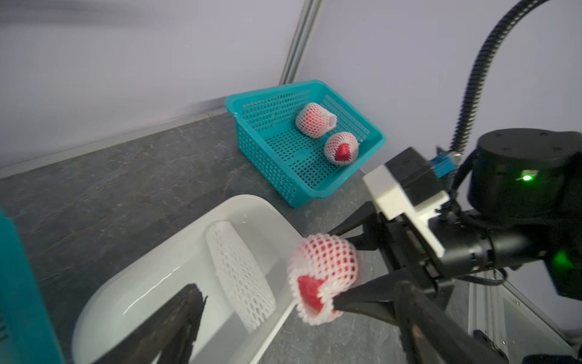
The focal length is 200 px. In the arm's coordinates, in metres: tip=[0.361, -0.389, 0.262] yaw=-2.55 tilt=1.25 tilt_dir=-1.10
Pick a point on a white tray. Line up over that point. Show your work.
White tray: pixel (176, 264)
Spot straight below the gripper: (227, 352)
Gap right in the picture ~ -0.090 m
Gap up in the picture ~ 0.085 m
Picture right, in the arm's axes = (cos(yaw), sin(yaw)) = (cos(-2.55), sin(-2.55)) = (-0.830, -0.558)
Picture up, in the arm's axes = (-sin(yaw), cos(yaw)) = (0.558, -0.830)
Move = gap right * picture right + gap up * picture up = -0.090 * (-0.830, -0.558) + 0.085 * (0.558, -0.830) = (0.122, -0.020) m
Goal = tip + move = (0.361, -0.389) + (0.122, -0.020) = (0.483, -0.409) m
Distance to move = sqrt(0.122**2 + (-0.020)**2) = 0.124 m
Lined up before moving (within 0.02 m)? 0.124 >= 0.02, so no
